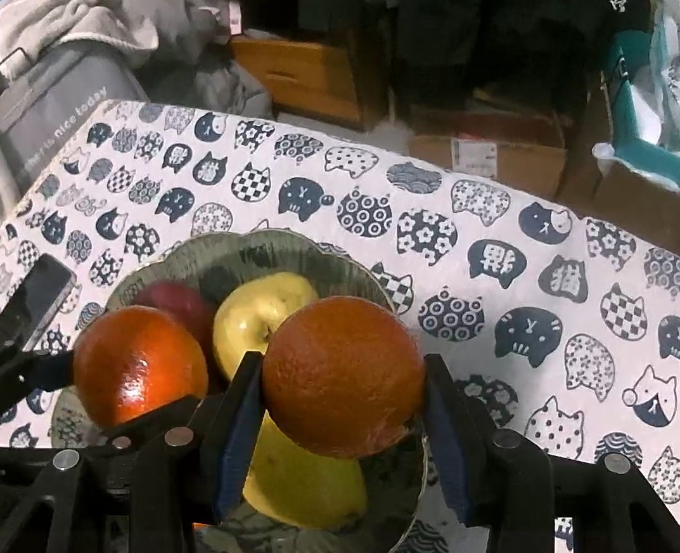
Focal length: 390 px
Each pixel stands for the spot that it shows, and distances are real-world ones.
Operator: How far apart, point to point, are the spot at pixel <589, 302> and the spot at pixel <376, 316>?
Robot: It comes to 0.167 m.
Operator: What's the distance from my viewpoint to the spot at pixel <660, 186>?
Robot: Depth: 0.305 m.
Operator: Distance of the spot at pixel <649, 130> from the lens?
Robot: I'd estimate 0.334 m.
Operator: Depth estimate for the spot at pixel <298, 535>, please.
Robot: I'd estimate 0.189 m.
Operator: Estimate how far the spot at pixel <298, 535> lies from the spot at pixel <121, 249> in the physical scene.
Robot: About 0.287 m apart.
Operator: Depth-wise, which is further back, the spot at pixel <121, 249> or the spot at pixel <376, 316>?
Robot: The spot at pixel <121, 249> lies farther out.
